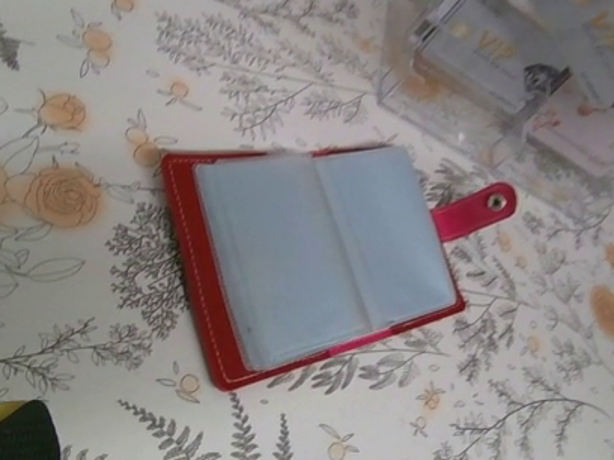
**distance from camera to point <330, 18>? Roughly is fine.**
37 cm

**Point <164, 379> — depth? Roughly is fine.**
23 cm

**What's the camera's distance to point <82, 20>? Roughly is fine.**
27 cm

